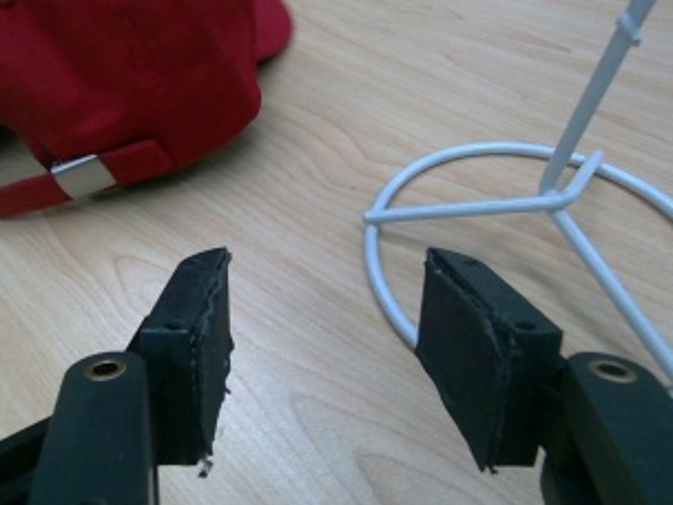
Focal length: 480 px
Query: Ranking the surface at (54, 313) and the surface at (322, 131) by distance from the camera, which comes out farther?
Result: the surface at (322, 131)
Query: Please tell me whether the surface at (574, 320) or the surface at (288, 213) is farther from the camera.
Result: the surface at (288, 213)
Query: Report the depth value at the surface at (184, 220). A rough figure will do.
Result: 21 cm
